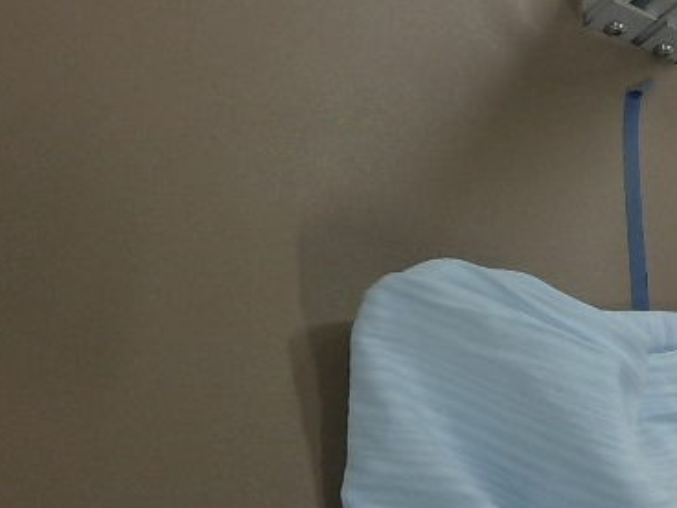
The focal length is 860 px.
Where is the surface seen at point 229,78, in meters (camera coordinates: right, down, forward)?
(-0.043, -0.069, 0.335)

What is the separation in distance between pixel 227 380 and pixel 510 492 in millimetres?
110

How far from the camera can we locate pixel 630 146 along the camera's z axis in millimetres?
419

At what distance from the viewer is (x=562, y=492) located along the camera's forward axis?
0.317 meters

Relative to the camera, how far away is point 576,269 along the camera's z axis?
37.9 centimetres

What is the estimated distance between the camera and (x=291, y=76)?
1.142ft

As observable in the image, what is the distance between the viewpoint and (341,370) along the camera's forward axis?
0.315m

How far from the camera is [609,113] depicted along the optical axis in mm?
422

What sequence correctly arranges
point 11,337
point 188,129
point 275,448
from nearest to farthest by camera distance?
1. point 11,337
2. point 275,448
3. point 188,129

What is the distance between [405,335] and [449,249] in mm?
60

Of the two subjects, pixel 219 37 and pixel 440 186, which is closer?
pixel 219 37

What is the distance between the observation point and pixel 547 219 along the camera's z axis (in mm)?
381

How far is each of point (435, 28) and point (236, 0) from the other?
0.317 feet

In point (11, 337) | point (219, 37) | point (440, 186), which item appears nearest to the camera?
point (11, 337)

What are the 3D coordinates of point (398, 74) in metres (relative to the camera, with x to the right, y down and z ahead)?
(0.026, -0.079, 0.373)

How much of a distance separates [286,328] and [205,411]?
4.3cm

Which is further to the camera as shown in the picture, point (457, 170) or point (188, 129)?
point (457, 170)

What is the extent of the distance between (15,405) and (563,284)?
22.8 centimetres

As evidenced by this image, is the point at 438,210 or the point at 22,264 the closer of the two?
the point at 22,264

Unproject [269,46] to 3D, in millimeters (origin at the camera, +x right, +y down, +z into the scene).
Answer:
(-28, -85, 349)

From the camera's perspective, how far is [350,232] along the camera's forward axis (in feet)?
1.100

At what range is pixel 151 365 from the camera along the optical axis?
28.2 cm

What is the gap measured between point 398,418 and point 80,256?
0.122 metres
